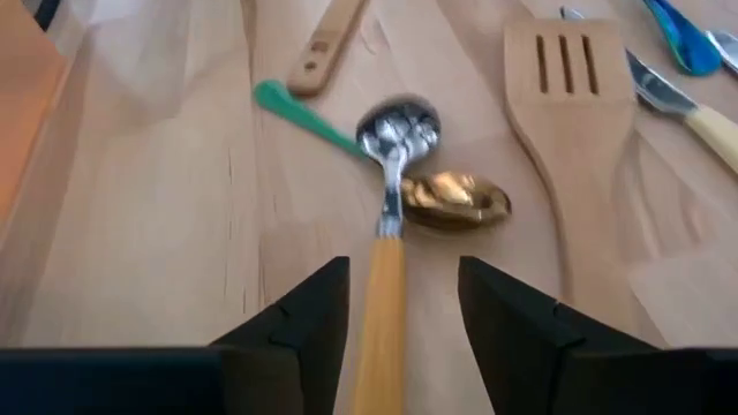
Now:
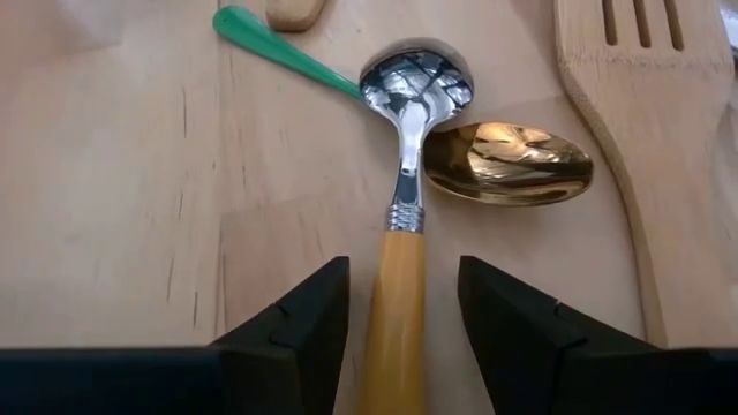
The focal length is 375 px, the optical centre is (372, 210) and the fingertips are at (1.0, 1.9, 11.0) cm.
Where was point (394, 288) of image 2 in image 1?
[382, 288]
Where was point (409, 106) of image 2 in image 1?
[394, 148]
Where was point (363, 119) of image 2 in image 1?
[359, 161]
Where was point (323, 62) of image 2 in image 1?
[329, 119]
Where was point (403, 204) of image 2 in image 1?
[388, 217]
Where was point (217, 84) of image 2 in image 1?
[252, 141]
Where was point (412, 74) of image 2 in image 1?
[398, 122]
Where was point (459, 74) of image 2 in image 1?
[432, 120]
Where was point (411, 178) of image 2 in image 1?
[393, 198]
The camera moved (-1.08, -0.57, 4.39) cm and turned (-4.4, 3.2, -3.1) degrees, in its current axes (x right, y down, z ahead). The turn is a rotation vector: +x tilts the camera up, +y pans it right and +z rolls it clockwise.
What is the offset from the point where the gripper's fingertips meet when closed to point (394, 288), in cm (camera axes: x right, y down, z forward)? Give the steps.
In image 1: (382, 288)
Lens distortion: small
Corrected for the turn = (382, 288) rotated by (4.4, -3.2, 3.1) degrees = (358, 258)
Disparity in x = 358 - 394 = -36 px
Pixels from centre = 358 - 372 = -14 px
Depth = (focal length * move right - pixels from centre * move ahead) / disparity = (375 * (-1.08) - (-14) * 4.39) / (-36) = (-405 - (-61.46)) / (-36) = -343.54 / (-36) = 9.5 cm
Right of the camera = (x - centre x) * depth / focal length = (394 - 372) * 9.5 / 375 = 0.6 cm
Down from the camera = (y - centre y) * depth / focal length = (288 - 210) * 9.5 / 375 = 2.0 cm
Offset = (right, down, depth) - fingertips = (0.6, 2.0, 9.5) - (1.0, 1.9, 11.0) = (-0.4, 0.1, -1.5) cm
Is that point where the fingertips would close? yes
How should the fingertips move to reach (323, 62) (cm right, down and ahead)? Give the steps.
In image 1: (329, 119)
Lens distortion: small
Corrected for the turn = (329, 119) rotated by (4.4, -3.2, 3.1) degrees = (312, 84)
Disparity in y = 84 - 62 = 22 px
Pixels from centre = 84 - 210 = -126 px
Depth = (focal length * move down - pixels from centre * move ahead) / disparity = (375 * (-0.57) - (-126) * 4.39) / 22 = (-213.75 - (-553.14)) / 22 = 339.39 / 22 = 15.4 cm
Right of the camera = (x - centre x) * depth / focal length = (323 - 372) * 15.4 / 375 = -2.0 cm
Down from the camera = (y - centre y) * depth / focal length = (62 - 210) * 15.4 / 375 = -6.1 cm
Offset = (right, down, depth) - fingertips = (-2.0, -6.1, 15.4) - (1.0, 1.9, 11.0) = (-3.0, -8.0, 4.4) cm
Is that point where the fingertips would close? no
